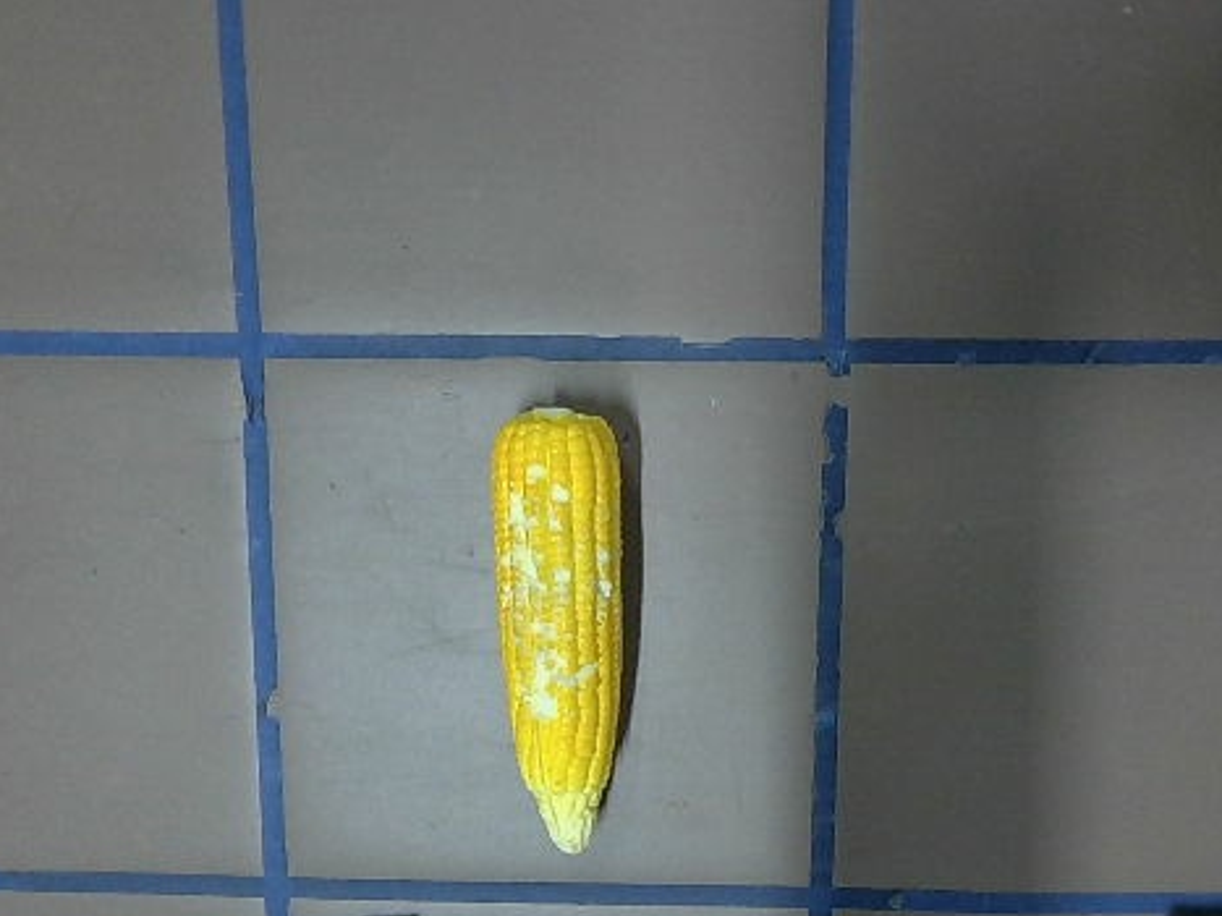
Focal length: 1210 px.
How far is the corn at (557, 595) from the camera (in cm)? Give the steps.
Real size ≈ 18.5 cm
Edge pixels: (554, 409), (562, 848)
Size in the image = √((562 − 554)² + (848 − 409)²) = 439 px
Depth = focal length × real size ÷ size in the image = 1210 × 18.5 ÷ 439 = 51.0 cm
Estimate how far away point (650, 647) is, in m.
0.517
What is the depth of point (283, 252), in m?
0.491
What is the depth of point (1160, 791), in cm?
52.1
